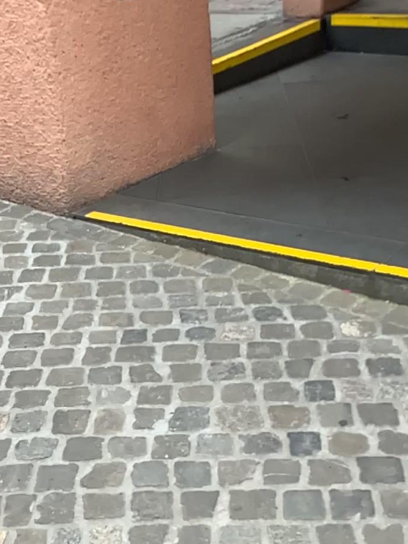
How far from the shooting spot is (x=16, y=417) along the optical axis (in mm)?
2432

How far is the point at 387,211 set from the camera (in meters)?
3.30

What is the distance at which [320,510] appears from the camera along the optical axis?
2.08 metres

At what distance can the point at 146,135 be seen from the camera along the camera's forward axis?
12.5 ft

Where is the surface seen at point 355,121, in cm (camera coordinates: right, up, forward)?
(70, 69, 445)

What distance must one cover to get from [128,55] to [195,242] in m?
0.88

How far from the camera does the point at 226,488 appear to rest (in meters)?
2.16

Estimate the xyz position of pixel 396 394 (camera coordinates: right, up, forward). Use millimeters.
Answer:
(487, -312, 2429)

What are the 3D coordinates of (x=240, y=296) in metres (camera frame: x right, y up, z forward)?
(0.11, -0.08, 2.91)

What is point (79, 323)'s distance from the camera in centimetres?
284

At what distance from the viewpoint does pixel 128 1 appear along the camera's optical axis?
3.60 m

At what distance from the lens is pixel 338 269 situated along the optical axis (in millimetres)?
2942

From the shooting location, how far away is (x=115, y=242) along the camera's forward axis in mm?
3314
